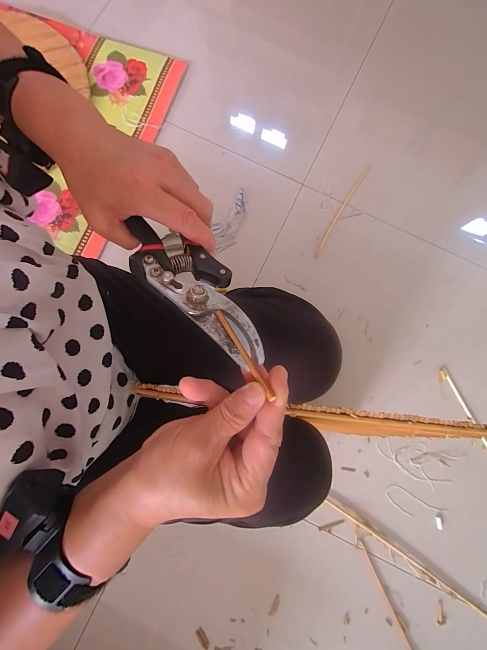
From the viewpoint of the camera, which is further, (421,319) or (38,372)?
(421,319)

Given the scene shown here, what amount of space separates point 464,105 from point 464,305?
54.20 inches

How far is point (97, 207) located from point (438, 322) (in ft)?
2.79

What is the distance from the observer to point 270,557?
65.3 cm

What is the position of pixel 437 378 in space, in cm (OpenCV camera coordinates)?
(48.5, 13.3, 75.5)

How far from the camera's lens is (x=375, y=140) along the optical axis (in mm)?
1831

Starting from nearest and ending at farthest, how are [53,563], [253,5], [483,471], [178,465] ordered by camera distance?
[178,465], [53,563], [483,471], [253,5]

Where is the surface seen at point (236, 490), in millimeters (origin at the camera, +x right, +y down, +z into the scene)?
(-6, 96, 167)

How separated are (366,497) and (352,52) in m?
2.12

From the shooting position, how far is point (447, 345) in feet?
2.54

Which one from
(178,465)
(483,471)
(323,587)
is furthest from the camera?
(483,471)

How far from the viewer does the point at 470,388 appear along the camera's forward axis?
754mm

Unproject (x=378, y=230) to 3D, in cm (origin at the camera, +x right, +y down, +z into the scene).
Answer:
(36.6, -26.4, 80.2)

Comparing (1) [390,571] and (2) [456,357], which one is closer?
(1) [390,571]

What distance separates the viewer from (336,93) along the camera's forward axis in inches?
71.23

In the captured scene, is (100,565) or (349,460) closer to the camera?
(100,565)

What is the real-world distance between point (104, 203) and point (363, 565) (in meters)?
0.87

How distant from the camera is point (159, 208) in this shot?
201 millimetres

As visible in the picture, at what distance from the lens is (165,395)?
31.2cm

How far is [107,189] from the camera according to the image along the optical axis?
196mm

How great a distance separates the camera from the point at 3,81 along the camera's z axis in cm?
20.4

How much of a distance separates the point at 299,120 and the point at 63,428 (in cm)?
259.8

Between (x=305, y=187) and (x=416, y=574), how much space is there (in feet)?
3.23
